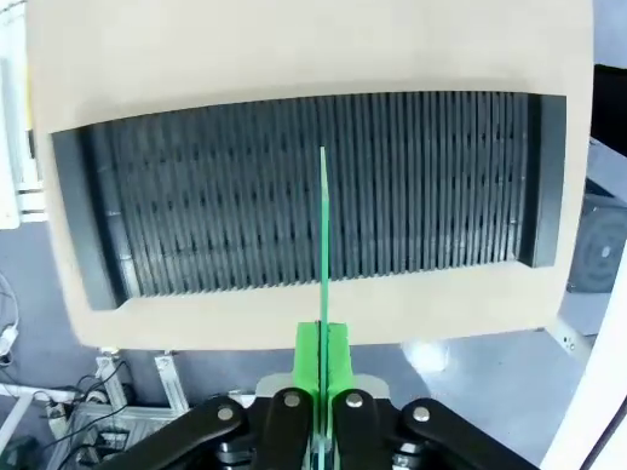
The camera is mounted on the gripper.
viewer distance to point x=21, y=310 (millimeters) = 1388
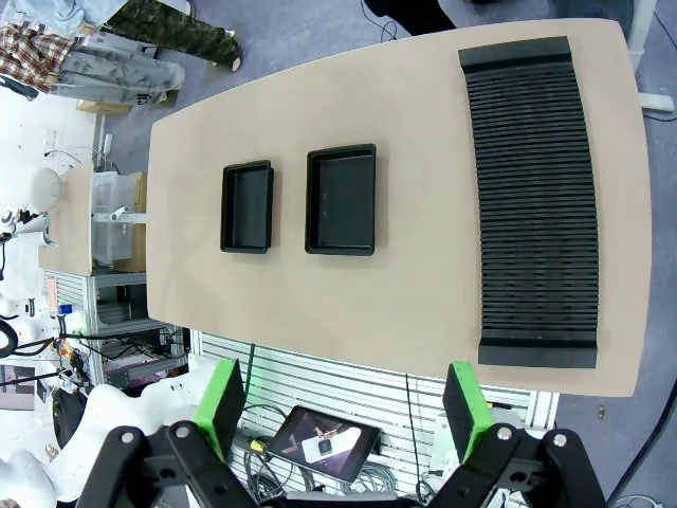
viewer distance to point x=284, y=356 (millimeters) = 947
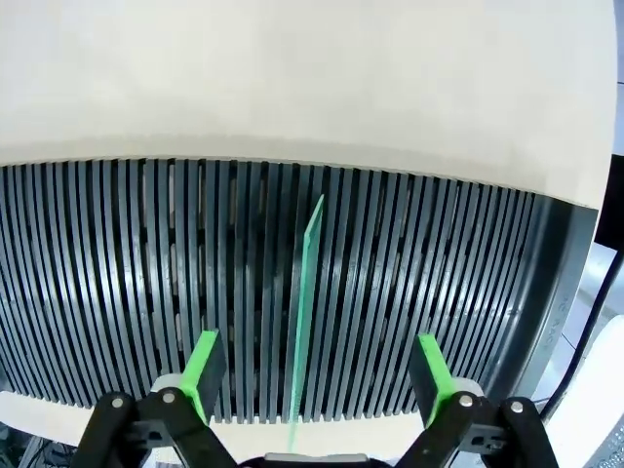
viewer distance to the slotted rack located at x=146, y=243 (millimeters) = 178
